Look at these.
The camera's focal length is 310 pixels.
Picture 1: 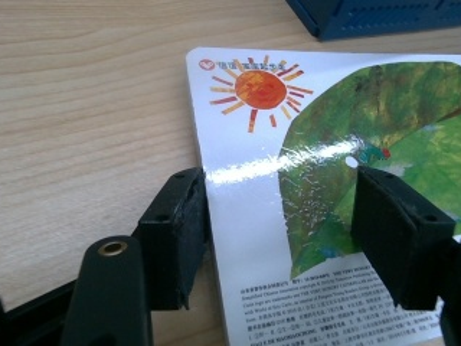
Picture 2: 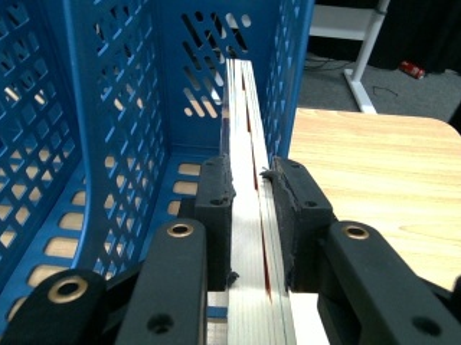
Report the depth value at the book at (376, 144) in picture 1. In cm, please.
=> around 12.7cm
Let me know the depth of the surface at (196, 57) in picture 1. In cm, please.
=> around 13.7cm
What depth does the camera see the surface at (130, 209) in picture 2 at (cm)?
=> around 19.3cm
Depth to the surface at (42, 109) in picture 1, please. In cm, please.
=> around 12.5cm
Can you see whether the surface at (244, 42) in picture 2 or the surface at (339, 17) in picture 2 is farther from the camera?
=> the surface at (339, 17) in picture 2
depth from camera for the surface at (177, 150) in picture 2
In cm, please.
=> around 29.9cm
